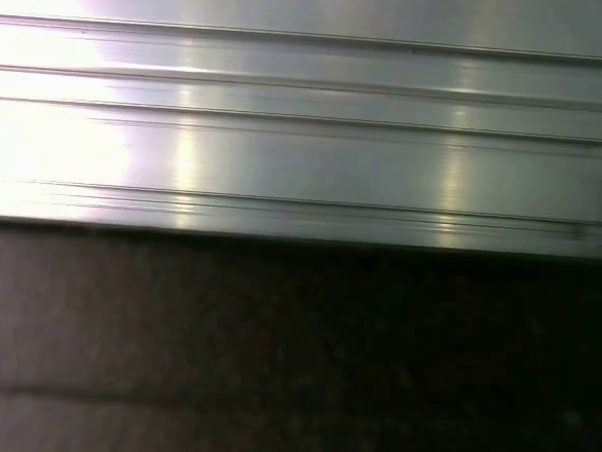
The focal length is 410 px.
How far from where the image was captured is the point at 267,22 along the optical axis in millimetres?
178

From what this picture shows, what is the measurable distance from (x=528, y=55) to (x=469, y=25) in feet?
0.095

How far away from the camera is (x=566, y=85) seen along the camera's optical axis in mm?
179

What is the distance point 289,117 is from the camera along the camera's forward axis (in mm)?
178

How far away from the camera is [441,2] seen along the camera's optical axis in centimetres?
17.9

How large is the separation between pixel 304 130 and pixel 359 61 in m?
0.039

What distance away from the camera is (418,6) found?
0.586ft

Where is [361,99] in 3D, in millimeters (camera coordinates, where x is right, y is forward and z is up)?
(26, 178, 56)

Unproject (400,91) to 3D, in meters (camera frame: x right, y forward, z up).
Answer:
(0.043, 0.178, 0.059)

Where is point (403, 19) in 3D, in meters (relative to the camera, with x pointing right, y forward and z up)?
(0.045, 0.178, 0.091)

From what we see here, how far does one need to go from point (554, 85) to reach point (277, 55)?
122 millimetres

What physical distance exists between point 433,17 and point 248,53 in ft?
0.273

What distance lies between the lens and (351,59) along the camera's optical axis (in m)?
0.178

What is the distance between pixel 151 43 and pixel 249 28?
44mm

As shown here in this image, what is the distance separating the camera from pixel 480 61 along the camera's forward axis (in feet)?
0.587

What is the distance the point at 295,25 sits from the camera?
7.00 inches

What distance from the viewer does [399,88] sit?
0.178 m
